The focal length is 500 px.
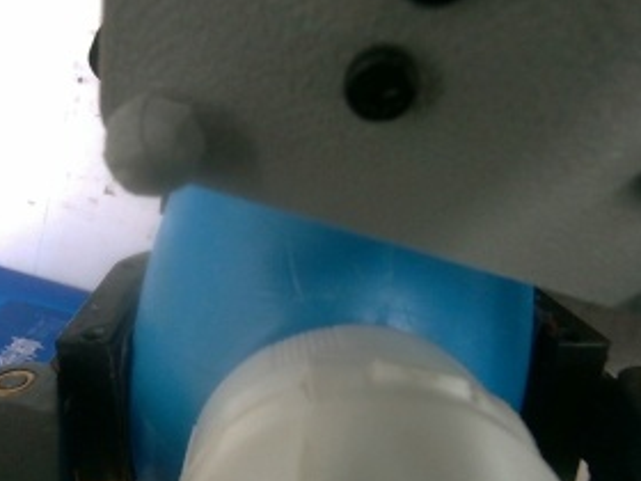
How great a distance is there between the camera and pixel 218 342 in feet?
0.227

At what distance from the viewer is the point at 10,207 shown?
33.4cm

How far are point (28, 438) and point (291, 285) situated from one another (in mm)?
38

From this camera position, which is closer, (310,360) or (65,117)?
(310,360)

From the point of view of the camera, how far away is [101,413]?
73mm

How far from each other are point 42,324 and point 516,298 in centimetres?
29.4

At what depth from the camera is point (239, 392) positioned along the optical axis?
5.9 cm

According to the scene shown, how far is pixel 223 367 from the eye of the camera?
6.8 cm

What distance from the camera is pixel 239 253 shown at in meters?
0.072

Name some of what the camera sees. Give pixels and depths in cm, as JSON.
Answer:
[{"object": "blue bottle", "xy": [287, 296], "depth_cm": 6.9}, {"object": "white cap", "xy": [367, 434], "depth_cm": 5.1}]

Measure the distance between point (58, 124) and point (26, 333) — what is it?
0.472 feet

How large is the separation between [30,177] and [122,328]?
312 mm

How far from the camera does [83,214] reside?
341 mm

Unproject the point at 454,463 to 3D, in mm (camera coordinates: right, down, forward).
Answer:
(13, 22, 51)

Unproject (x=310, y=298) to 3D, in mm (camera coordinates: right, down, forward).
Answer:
(-2, 8, 69)

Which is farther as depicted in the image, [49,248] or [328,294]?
[49,248]

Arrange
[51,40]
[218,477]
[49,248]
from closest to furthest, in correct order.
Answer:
[218,477]
[51,40]
[49,248]

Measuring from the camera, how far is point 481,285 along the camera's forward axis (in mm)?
78
